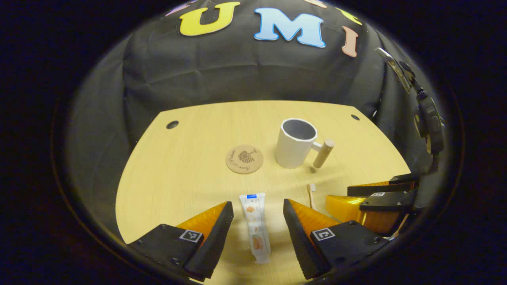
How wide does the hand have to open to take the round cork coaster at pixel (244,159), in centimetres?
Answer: Maybe 8.9 centimetres.
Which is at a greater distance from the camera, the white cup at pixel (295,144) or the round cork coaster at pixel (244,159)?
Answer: I think the round cork coaster.
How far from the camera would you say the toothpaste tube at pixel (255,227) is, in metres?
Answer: 0.169 metres from the camera.
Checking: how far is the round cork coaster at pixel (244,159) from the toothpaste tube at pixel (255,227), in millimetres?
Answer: ~173 millimetres
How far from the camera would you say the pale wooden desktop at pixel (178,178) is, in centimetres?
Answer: Somewhere near 24.8 centimetres.
